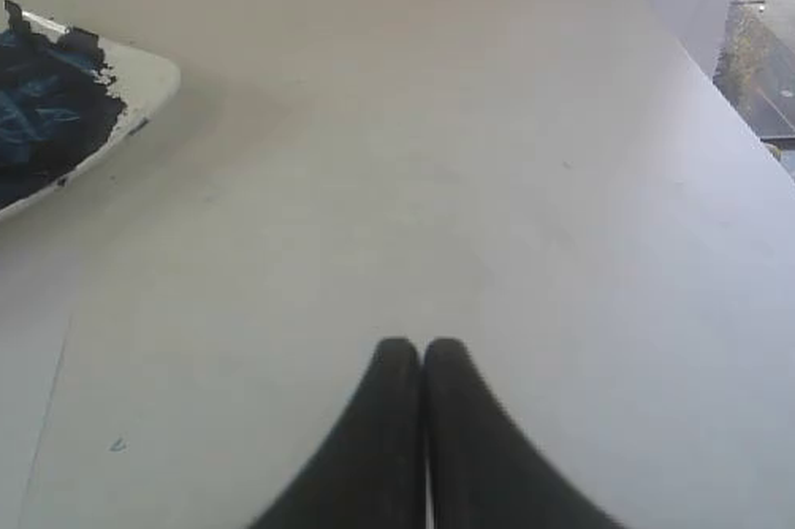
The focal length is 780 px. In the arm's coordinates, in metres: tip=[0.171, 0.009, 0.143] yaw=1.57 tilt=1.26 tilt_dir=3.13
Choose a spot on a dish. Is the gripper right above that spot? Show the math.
Dish: at (141, 89)
Spot straight below the gripper: below the picture
Offset right in the picture ≈ -0.142 m
Offset up in the picture ≈ 0.311 m
Picture right, in the arm's axes = (cos(yaw), sin(yaw)) = (cos(1.57), sin(1.57)) = (0.001, 1.000)
Picture up, in the arm's axes = (-sin(yaw), cos(yaw)) = (-1.000, 0.001)
Move = offset right × picture right + offset up × picture up = -0.142 × (0.001, 1.000) + 0.311 × (-1.000, 0.001) = (-0.311, -0.142) m
New position = tip + move = (0.171, 0.009) + (-0.311, -0.142) = (-0.140, -0.133) m
Distance to move = √((-0.311)² + (-0.142)²) = 0.342 m
Lined up (within 0.02 m)? 0.342 ≥ 0.02, so no
